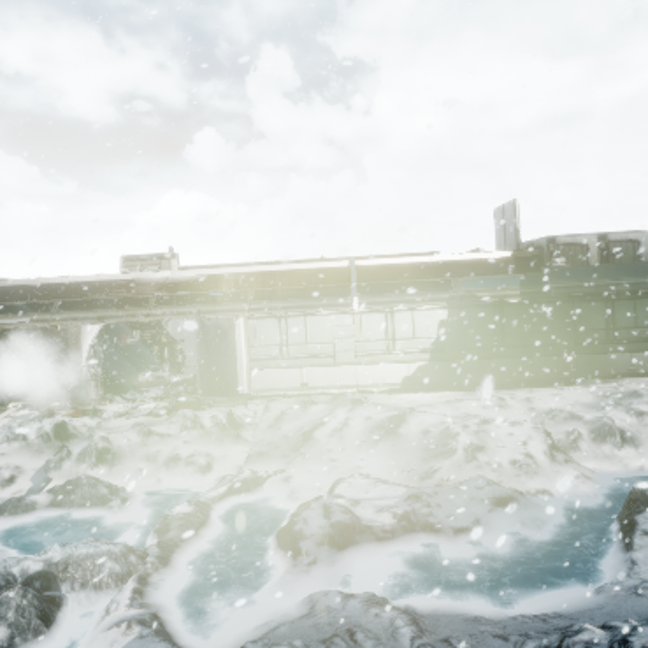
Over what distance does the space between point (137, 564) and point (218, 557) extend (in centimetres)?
158

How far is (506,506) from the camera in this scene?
11.6 metres

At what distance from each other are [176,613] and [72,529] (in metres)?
4.88

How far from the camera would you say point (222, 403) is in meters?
18.7

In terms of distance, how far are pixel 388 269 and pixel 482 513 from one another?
460 inches

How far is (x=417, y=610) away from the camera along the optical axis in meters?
8.23

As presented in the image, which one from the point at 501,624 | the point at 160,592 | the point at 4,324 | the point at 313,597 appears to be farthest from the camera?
the point at 4,324

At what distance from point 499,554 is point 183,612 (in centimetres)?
541

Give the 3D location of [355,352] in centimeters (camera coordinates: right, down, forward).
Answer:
(105, 93, 1906)

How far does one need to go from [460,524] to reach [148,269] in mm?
18755

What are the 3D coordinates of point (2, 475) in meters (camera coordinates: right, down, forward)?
(-8.11, 3.79, 14.21)

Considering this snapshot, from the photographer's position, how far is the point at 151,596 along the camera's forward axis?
900cm

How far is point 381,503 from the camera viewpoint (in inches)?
468

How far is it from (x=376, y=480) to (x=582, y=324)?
9784 millimetres

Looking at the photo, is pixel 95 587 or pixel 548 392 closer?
pixel 95 587

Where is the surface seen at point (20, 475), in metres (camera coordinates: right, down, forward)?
(-7.76, 3.84, 14.40)

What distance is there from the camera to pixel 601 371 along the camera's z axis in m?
18.7

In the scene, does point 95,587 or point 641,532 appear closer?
point 95,587

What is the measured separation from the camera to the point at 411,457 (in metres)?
14.0

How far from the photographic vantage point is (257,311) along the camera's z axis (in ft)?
63.9

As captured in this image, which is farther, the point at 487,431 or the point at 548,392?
the point at 548,392

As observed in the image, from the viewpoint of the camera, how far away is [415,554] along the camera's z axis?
33.6ft

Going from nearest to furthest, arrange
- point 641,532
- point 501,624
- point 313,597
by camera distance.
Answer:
point 501,624
point 313,597
point 641,532
